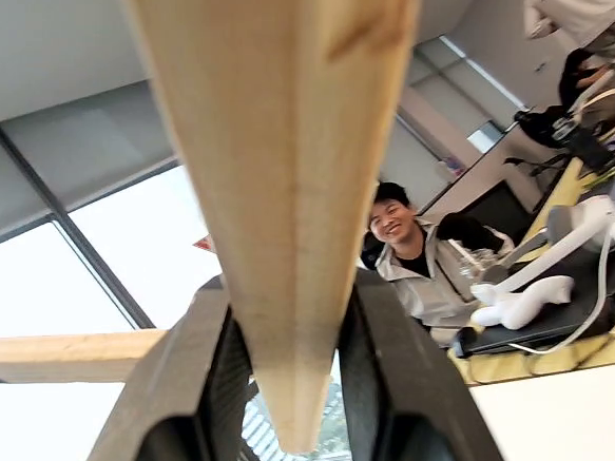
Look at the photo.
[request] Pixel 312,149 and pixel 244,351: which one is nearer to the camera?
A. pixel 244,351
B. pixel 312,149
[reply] B. pixel 312,149
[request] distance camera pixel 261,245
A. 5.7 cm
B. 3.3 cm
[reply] A. 5.7 cm
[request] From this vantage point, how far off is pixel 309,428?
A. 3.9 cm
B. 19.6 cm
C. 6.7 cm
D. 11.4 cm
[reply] D. 11.4 cm
